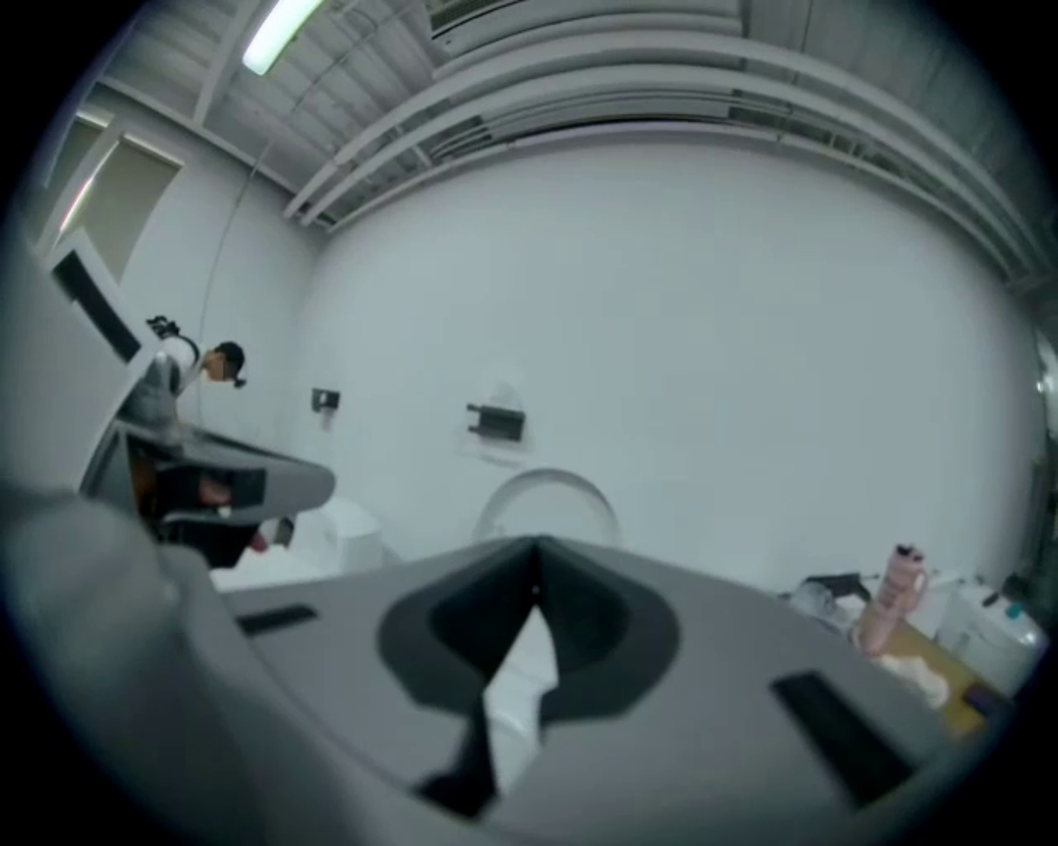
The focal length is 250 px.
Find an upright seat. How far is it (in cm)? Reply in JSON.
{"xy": [552, 501], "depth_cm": 56.9}
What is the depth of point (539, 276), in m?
0.848
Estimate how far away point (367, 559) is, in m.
0.727
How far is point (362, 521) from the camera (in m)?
0.774
